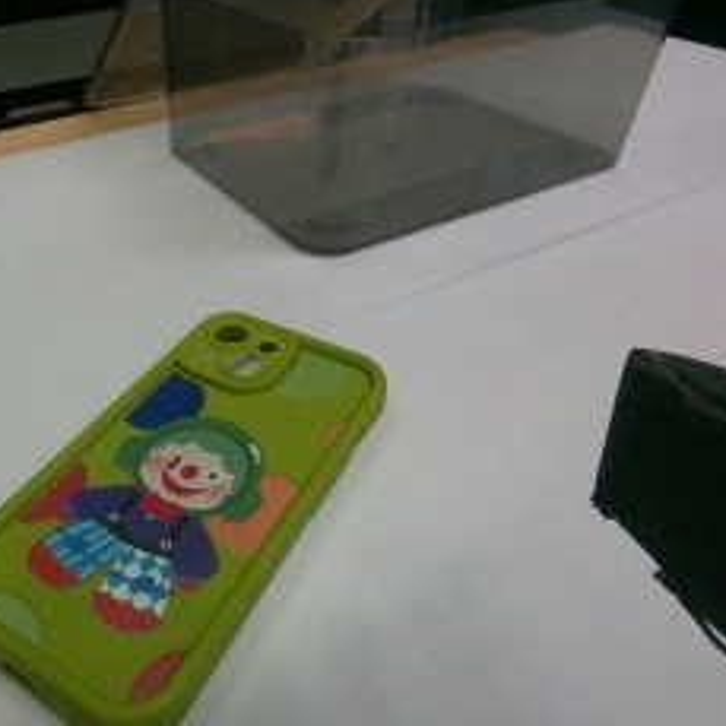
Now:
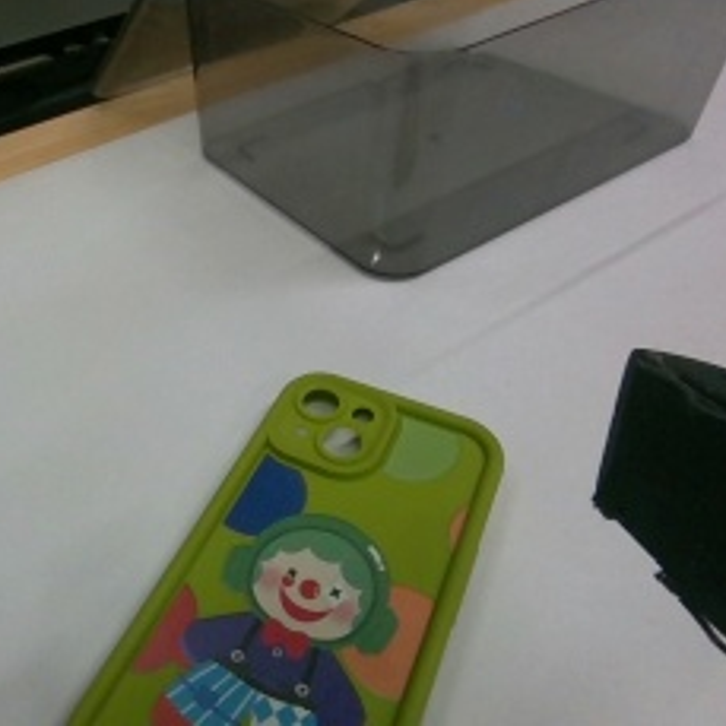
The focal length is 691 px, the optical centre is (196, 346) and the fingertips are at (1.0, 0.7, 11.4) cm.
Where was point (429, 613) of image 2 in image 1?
[292, 496]
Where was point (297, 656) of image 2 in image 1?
[167, 520]
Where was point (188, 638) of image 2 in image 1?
[73, 502]
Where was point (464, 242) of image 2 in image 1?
[392, 229]
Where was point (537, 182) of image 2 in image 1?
[464, 183]
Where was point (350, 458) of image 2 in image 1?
[248, 378]
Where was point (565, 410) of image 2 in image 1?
[457, 363]
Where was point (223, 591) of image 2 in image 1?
[112, 469]
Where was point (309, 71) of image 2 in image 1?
[273, 86]
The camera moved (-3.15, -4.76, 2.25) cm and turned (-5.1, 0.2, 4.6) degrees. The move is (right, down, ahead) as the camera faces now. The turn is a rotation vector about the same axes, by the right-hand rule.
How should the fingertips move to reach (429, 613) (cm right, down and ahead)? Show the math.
Same point in image 1: (292, 496)
Lens distortion: small
Without the rotation = (292, 496) rotated by (5.1, -0.2, -4.6) degrees = (297, 425)
Disparity in y = 425 - 613 = -188 px
Pixels from centre = 425 - 346 = 79 px
Depth = (focal length * move down - pixels from centre * move ahead) / disparity = (691 * (-4.76) - 79 * 2.25) / (-188) = (-3289.16 - 177.75) / (-188) = -3466.91 / (-188) = 18.4 cm
Right of the camera = (x - centre x) * depth / focal length = (429 - 196) * 18.4 / 691 = 6.2 cm
Down from the camera = (y - centre y) * depth / focal length = (613 - 346) * 18.4 / 691 = 7.1 cm
From the fingertips = (right, down, depth) - fingertips = (6.2, 7.1, 18.4) - (1.0, 0.7, 11.4) = (5.2, 6.4, 7.0) cm
Is that point where the fingertips would close? no
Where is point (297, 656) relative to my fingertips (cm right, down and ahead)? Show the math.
Same point in image 1: (167, 520)
Lens distortion: small
Without the rotation = (167, 520) rotated by (5.1, -0.2, -4.6) degrees = (176, 458)
Disparity in y = 458 - 656 = -198 px
Pixels from centre = 458 - 346 = 112 px
Depth = (focal length * move down - pixels from centre * move ahead) / disparity = (691 * (-4.76) - 112 * 2.25) / (-198) = (-3289.16 - 252) / (-198) = -3541.16 / (-198) = 17.9 cm
Right of the camera = (x - centre x) * depth / focal length = (297 - 196) * 17.9 / 691 = 2.6 cm
Down from the camera = (y - centre y) * depth / focal length = (656 - 346) * 17.9 / 691 = 8.0 cm
From the fingertips = (right, down, depth) - fingertips = (2.6, 8.0, 17.9) - (1.0, 0.7, 11.4) = (1.6, 7.3, 6.5) cm
Is that point where the fingertips would close? no
